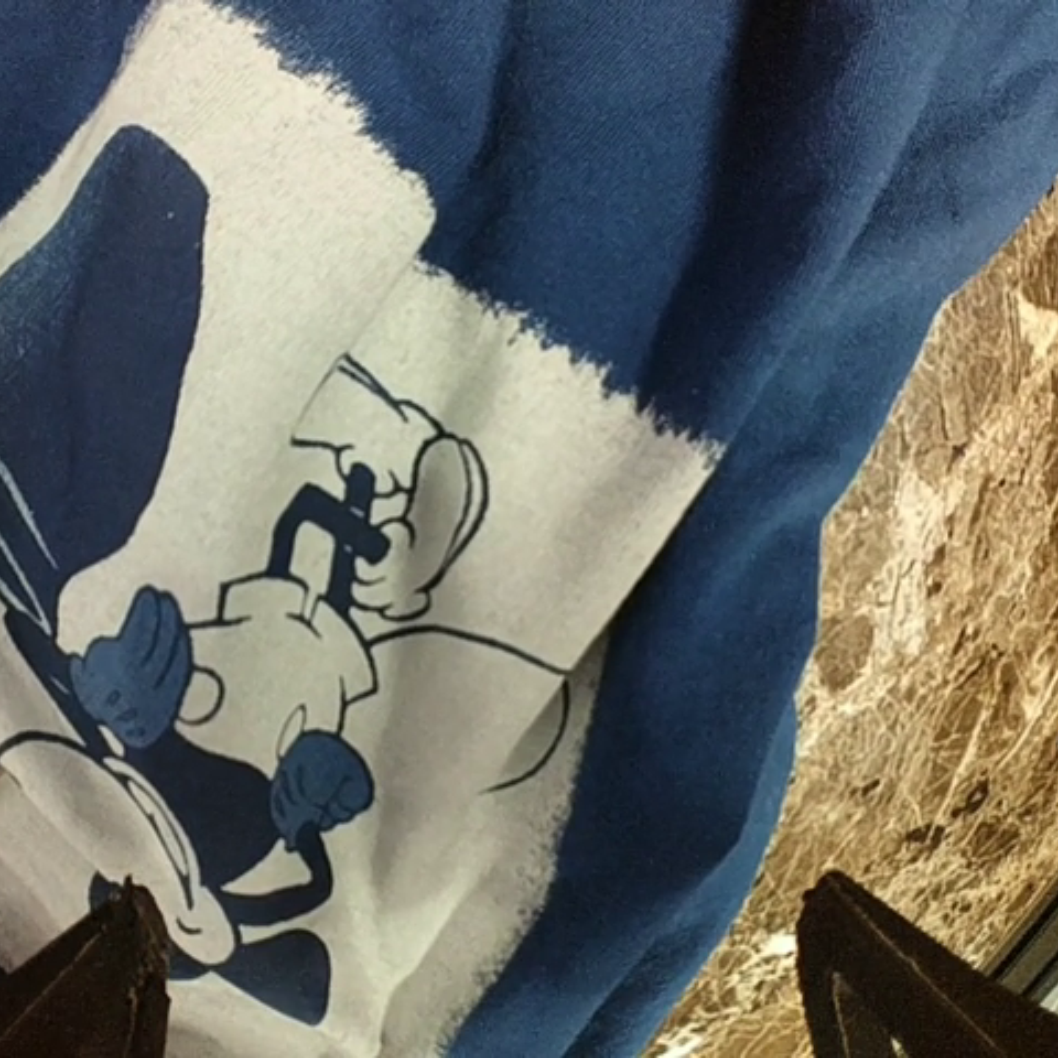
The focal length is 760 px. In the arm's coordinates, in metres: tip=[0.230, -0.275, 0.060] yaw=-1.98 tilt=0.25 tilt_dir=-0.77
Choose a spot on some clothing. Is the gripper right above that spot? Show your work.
Clothing: pixel (338, 413)
Where the gripper would land: (472, 846)
Error right in the picture ≈ -0.016 m
Error up in the picture ≈ 0.068 m
Picture right, in the arm's axes = (cos(yaw), sin(yaw)) = (cos(-1.98), sin(-1.98)) = (-0.398, -0.917)
Picture up, in the arm's axes = (-sin(yaw), cos(yaw)) = (0.917, -0.398)
Move = error right × picture right + error up × picture up = -0.016 × (-0.398, -0.917) + 0.068 × (0.917, -0.398) = (0.069, -0.012) m
Target = tip + move = (0.230, -0.275) + (0.069, -0.012) = (0.299, -0.287) m
Length of the move = √(0.069² + (-0.012)²) = 0.070 m
Lined up (within 0.02 m)? 0.070 ≥ 0.02, so no
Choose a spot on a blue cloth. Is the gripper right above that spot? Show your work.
Blue cloth: pixel (735, 199)
Where the gripper would land: (472, 846)
Error right in the picture ≈ 0.042 m
Error up in the picture ≈ 0.099 m
Picture right, in the arm's axes = (cos(yaw), sin(yaw)) = (cos(-1.98), sin(-1.98)) = (-0.398, -0.917)
Picture up, in the arm's axes = (-sin(yaw), cos(yaw)) = (0.917, -0.398)
Move = error right × picture right + error up × picture up = 0.042 × (-0.398, -0.917) + 0.099 × (0.917, -0.398) = (0.074, -0.078) m
Target = tip + move = (0.230, -0.275) + (0.074, -0.078) = (0.304, -0.353) m
Length of the move = √(0.074² + (-0.078)²) = 0.108 m
Lined up (within 0.02 m)? 0.108 ≥ 0.02, so no
